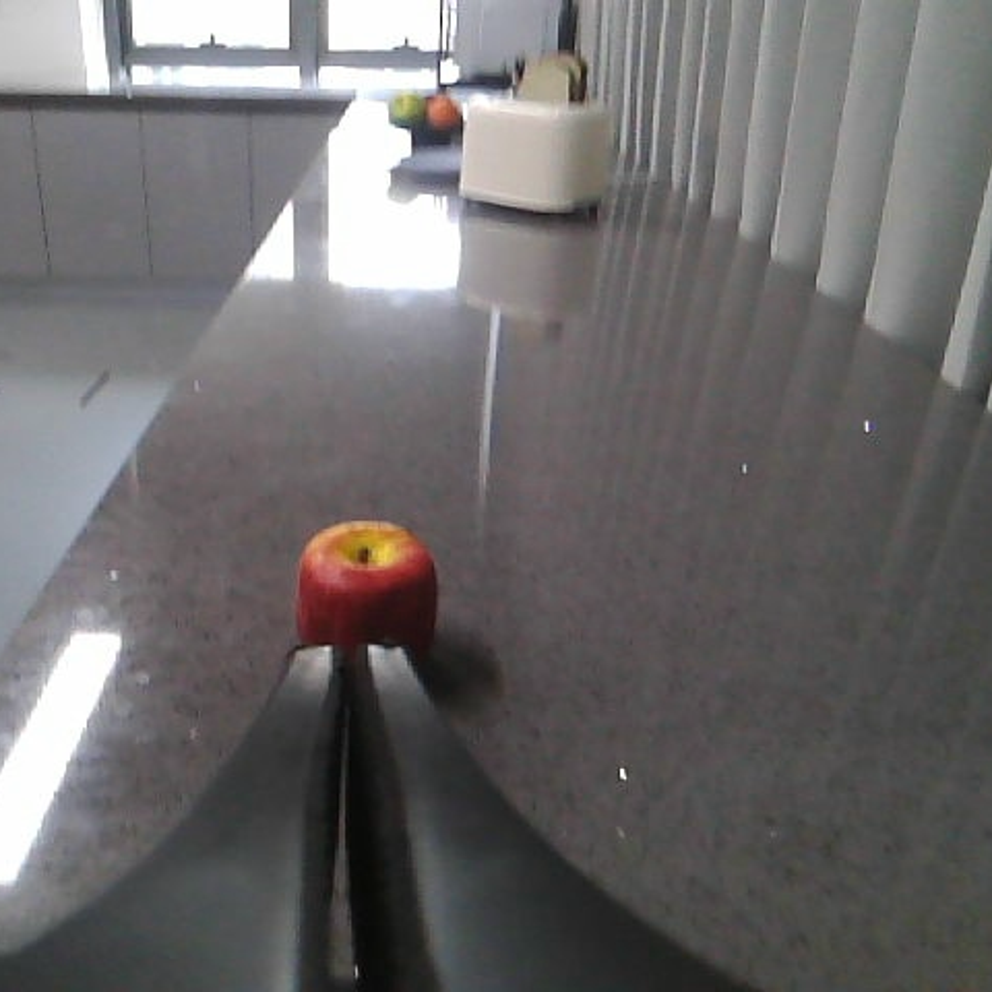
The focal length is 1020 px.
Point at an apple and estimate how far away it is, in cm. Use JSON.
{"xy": [368, 587], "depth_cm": 45.2}
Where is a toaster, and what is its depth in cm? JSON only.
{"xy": [538, 151], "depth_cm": 153.6}
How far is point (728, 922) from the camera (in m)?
0.356
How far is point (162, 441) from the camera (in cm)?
74.4
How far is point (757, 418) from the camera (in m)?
0.790
